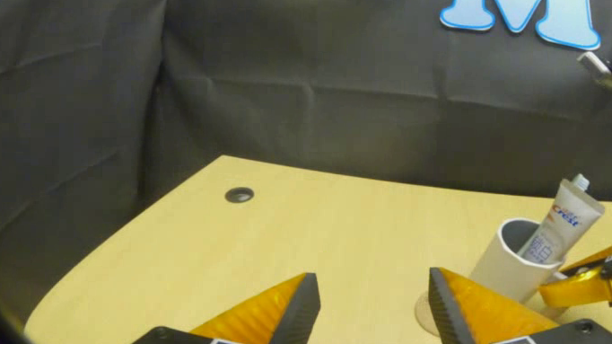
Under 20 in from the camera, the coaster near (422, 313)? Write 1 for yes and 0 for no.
1
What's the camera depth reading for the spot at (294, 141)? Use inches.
30.7 in
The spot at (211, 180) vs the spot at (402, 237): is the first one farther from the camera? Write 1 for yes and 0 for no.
1
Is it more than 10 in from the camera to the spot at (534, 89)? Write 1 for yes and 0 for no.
1
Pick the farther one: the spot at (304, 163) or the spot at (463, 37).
the spot at (304, 163)
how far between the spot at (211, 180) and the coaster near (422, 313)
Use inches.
20.0 in
